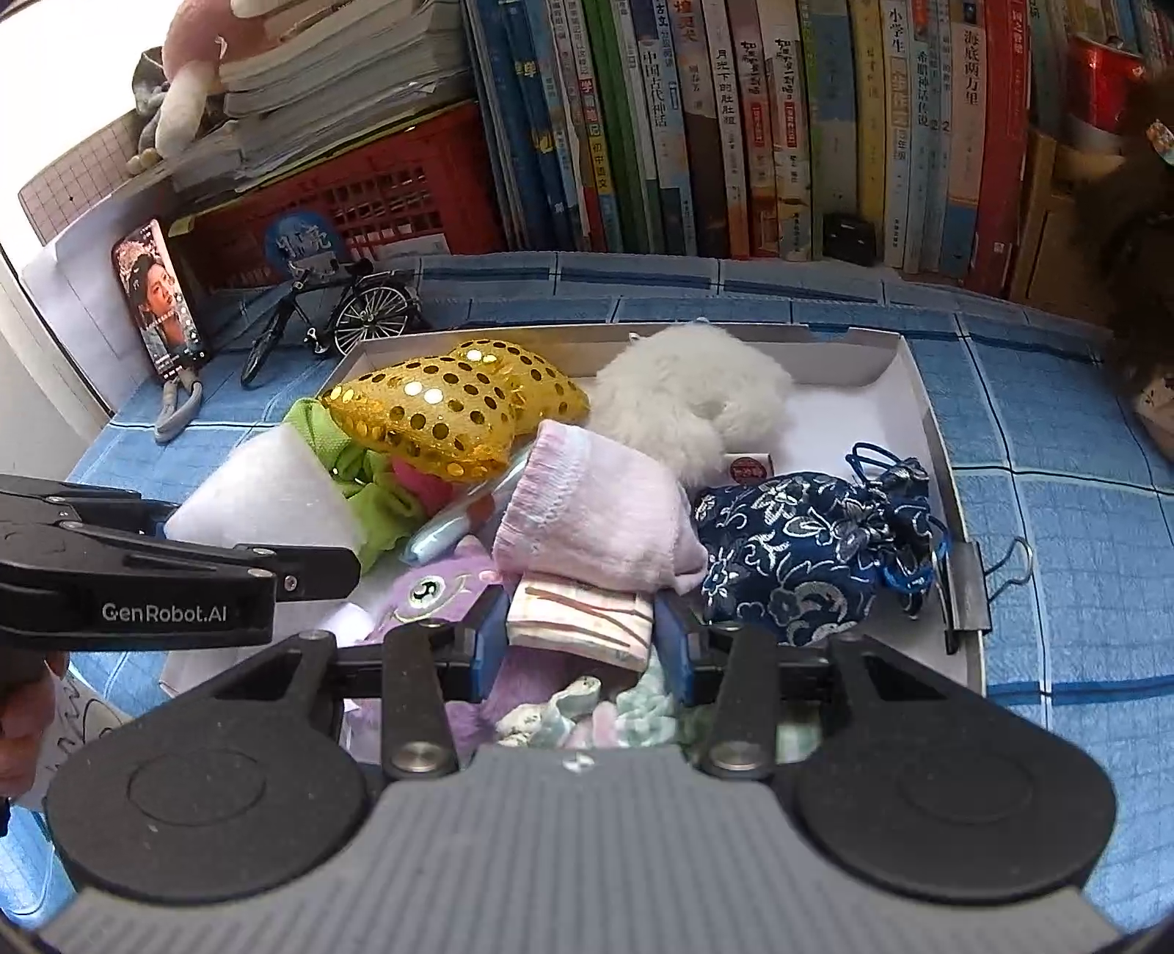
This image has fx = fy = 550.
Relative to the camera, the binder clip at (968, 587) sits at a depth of 5.5 inches.
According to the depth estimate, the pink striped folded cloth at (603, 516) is 6.5 inches from the camera.
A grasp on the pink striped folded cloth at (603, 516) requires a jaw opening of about 2.3 inches.
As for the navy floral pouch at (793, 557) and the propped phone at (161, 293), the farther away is the propped phone.
